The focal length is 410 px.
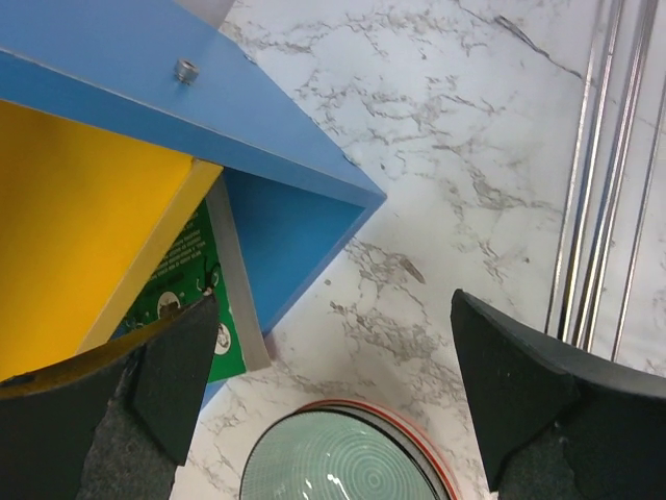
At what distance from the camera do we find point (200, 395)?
12.8cm

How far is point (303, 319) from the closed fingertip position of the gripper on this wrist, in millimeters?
145

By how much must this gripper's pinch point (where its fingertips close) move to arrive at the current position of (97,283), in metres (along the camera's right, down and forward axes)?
(-0.100, -0.005, 0.020)

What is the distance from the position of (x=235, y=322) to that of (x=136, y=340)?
17.9 centimetres

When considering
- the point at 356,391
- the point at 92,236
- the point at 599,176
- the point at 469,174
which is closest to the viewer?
the point at 92,236

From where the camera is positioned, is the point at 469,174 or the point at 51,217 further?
the point at 469,174

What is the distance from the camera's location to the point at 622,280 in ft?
0.639

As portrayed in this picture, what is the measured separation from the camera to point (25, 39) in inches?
3.84

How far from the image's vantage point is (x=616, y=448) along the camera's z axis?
0.061 meters

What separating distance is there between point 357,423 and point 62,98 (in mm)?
162

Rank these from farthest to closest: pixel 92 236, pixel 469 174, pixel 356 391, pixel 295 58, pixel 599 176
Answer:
pixel 295 58
pixel 356 391
pixel 469 174
pixel 599 176
pixel 92 236

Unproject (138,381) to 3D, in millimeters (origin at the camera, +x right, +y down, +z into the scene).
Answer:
(-45, 29, 90)

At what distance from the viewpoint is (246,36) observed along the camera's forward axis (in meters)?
0.330

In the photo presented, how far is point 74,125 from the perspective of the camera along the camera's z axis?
0.184 m

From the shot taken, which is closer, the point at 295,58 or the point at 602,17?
the point at 602,17

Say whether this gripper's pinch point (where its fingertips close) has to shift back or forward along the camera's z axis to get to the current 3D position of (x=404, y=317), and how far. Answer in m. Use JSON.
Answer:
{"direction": "forward", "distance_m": 0.101}

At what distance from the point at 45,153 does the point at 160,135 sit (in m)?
0.116

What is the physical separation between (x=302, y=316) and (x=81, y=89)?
0.691 feet

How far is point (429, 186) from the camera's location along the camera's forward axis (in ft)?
0.807

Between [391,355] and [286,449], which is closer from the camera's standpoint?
[286,449]

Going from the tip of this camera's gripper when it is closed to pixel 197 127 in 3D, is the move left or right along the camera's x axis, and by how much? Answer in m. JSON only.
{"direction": "left", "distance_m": 0.044}

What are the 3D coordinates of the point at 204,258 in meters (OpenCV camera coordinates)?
(-0.096, 0.005, 0.292)

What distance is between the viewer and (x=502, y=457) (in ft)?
0.341

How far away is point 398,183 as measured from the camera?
0.256 m

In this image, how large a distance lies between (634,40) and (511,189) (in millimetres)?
88

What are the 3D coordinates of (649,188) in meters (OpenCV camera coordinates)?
(0.147, -0.030, 0.191)

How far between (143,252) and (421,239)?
155 mm
